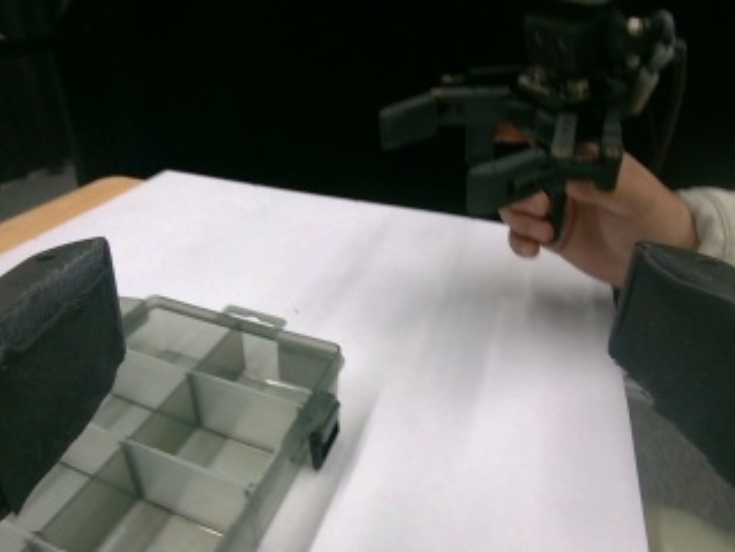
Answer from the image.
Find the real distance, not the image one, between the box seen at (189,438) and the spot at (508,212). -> 230 millimeters
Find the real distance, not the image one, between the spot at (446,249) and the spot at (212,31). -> 869 millimeters
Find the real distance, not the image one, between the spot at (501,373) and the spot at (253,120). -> 926 millimeters
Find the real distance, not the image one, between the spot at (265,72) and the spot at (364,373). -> 881 millimeters
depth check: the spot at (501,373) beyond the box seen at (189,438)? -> Yes
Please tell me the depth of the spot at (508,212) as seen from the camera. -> 320 millimeters
